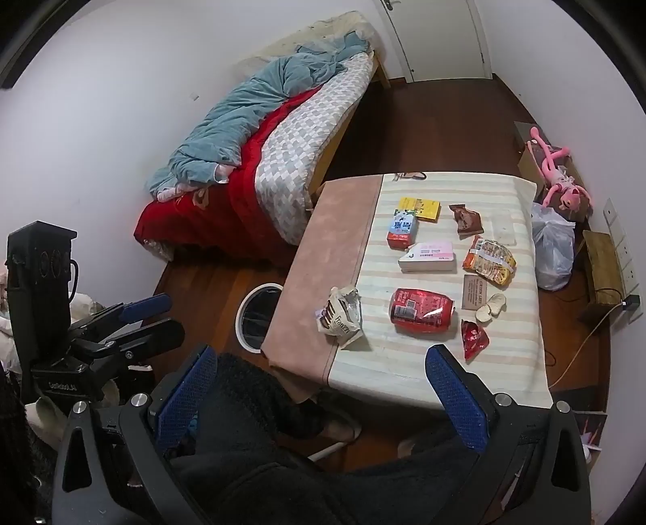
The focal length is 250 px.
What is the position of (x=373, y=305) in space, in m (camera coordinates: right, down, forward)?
(0.108, 0.064, 0.505)

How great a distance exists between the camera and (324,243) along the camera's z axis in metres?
0.647

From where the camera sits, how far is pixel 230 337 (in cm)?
122.8

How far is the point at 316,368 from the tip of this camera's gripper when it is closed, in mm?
394

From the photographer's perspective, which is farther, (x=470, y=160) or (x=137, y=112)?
(x=137, y=112)

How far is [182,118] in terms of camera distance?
173.7 centimetres

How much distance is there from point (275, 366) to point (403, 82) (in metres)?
2.790

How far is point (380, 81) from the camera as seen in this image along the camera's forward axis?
196.9 cm

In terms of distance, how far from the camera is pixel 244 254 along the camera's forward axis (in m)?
1.293

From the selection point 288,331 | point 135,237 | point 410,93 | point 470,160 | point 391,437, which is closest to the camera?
point 288,331

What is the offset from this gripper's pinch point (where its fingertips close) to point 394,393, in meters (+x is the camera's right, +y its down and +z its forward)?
(0.131, 0.178, 0.274)

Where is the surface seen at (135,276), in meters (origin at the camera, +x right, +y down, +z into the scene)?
(-1.482, 0.012, 1.599)

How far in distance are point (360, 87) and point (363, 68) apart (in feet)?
1.209

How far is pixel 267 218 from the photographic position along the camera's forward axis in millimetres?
978

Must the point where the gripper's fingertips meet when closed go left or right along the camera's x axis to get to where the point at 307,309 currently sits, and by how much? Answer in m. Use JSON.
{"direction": "left", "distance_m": 0.033}

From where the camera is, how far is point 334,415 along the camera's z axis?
0.733 m

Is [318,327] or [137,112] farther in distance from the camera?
[137,112]

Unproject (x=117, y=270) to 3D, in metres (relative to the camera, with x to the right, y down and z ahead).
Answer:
(-1.565, -0.032, 1.452)

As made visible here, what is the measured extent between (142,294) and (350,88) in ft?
6.913

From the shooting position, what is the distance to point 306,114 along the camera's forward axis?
107.4cm

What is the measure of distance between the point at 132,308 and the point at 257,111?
146.7cm

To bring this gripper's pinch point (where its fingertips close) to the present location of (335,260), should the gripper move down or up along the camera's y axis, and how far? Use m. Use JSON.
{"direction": "up", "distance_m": 0.071}

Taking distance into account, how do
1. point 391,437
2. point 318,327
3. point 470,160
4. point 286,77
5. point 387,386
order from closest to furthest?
point 387,386 → point 318,327 → point 391,437 → point 470,160 → point 286,77

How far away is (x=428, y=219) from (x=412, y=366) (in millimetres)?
330

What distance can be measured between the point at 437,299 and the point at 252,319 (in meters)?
0.723

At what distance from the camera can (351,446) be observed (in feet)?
2.438

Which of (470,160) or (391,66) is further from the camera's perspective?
(391,66)
